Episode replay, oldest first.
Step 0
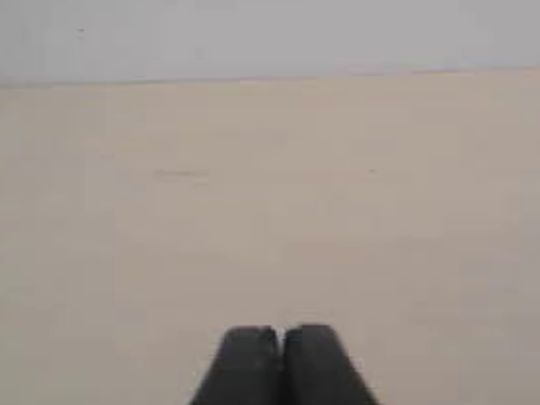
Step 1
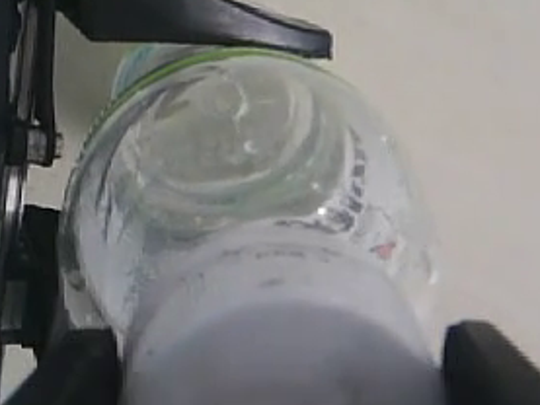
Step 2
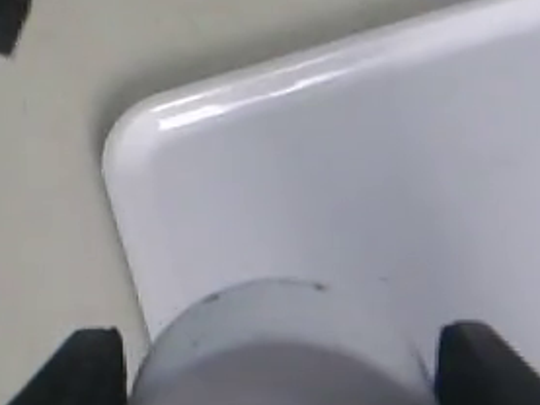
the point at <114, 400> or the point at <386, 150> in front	The point at <114, 400>.
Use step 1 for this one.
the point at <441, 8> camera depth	328 millimetres.
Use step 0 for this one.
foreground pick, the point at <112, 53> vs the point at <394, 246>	The point at <394, 246>.
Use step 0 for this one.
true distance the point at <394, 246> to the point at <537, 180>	107 millimetres.
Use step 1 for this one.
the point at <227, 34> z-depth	221 millimetres.
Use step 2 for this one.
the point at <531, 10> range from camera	415 millimetres.
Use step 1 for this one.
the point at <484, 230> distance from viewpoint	338 millimetres.
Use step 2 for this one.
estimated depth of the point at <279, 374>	102 millimetres.
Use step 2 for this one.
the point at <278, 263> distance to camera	386 millimetres.
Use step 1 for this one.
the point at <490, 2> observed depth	328 millimetres.
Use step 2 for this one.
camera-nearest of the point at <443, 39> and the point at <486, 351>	The point at <486, 351>.
